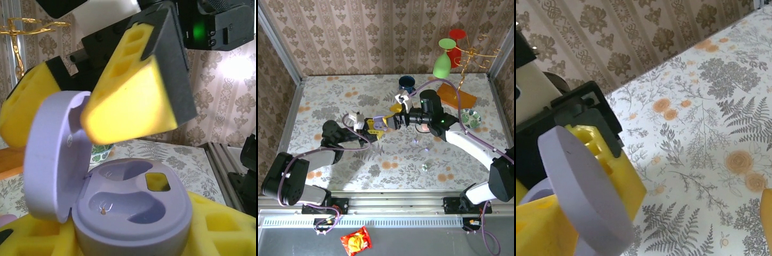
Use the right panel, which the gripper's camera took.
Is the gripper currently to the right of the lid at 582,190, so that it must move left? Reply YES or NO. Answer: YES
